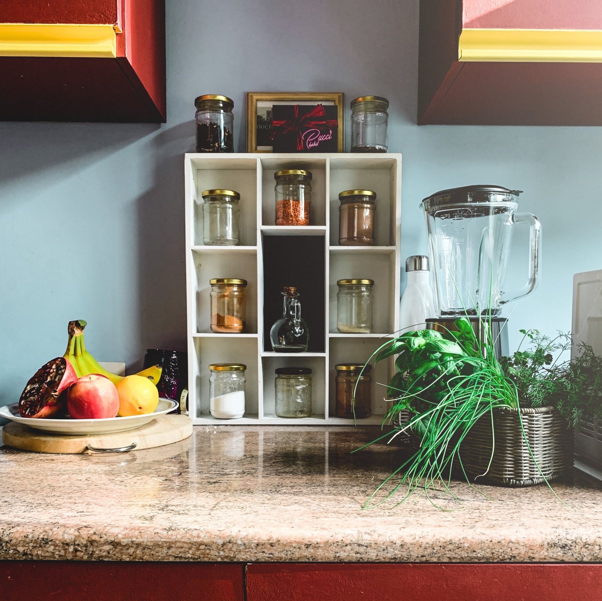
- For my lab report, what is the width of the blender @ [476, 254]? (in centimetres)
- 16.4 cm
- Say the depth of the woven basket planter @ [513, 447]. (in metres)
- 0.913 m
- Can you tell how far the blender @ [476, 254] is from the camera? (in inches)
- 44.2 in
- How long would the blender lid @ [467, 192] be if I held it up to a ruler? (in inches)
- 5.8 in
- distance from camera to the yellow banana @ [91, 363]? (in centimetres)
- 118.2 cm
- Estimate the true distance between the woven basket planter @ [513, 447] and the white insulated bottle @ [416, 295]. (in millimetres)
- 361 mm
